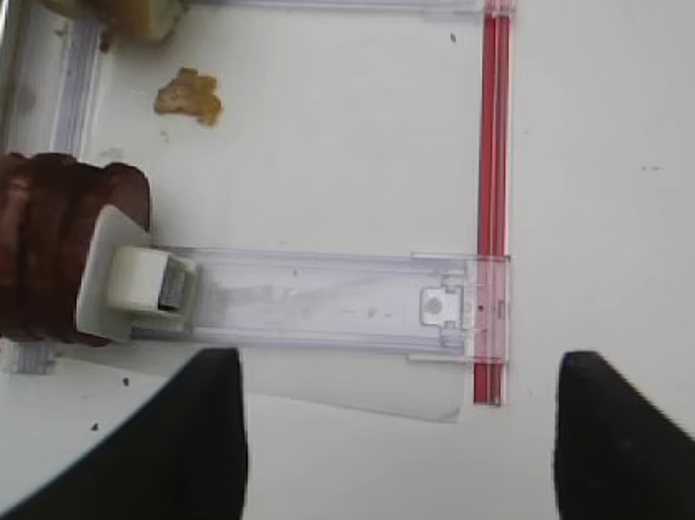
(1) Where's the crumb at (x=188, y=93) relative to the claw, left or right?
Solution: Left
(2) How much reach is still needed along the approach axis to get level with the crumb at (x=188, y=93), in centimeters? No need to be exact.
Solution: 21cm
